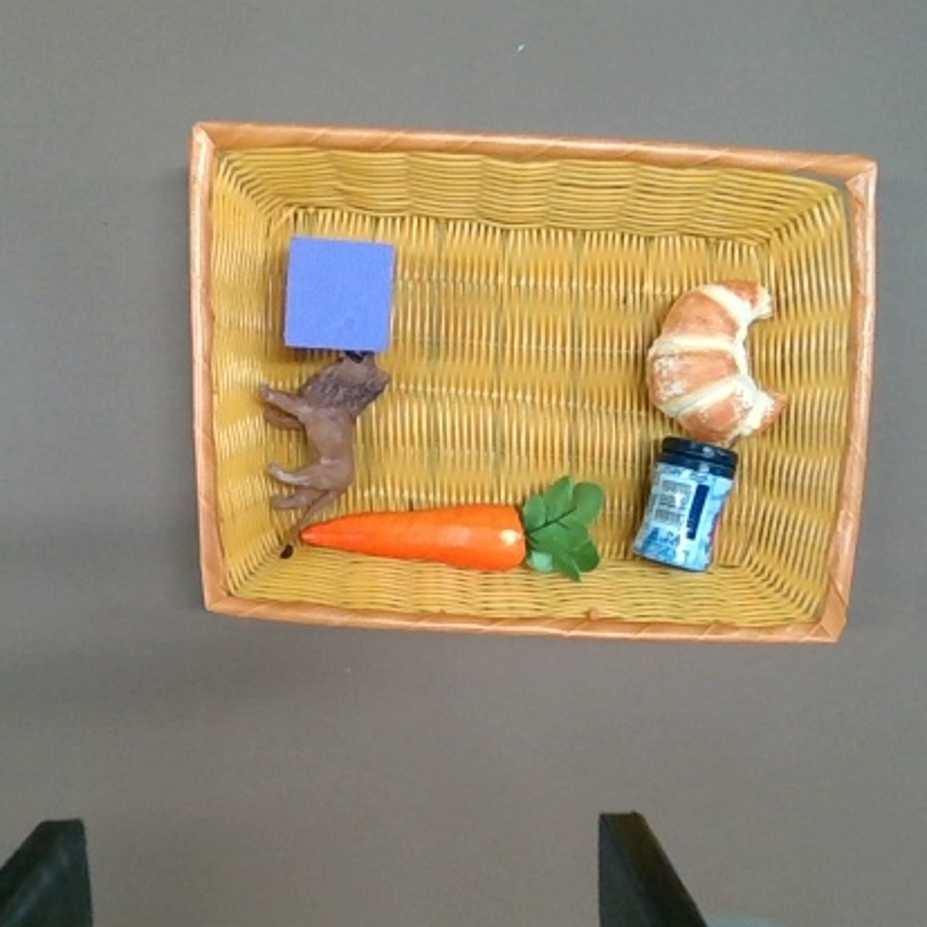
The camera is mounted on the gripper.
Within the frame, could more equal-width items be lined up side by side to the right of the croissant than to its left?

no

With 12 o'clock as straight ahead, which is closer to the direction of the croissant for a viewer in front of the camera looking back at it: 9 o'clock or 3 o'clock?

9 o'clock

